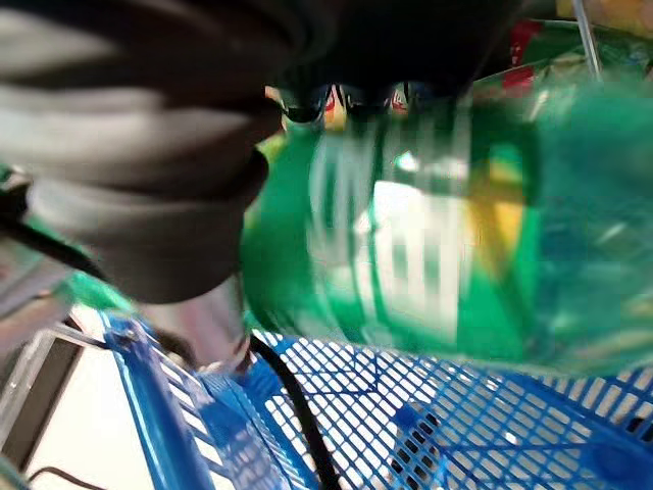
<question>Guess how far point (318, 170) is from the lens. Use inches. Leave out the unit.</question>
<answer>3.7</answer>
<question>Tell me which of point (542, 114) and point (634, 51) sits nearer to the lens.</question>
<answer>point (542, 114)</answer>
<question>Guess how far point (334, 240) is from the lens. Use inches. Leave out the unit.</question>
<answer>3.6</answer>
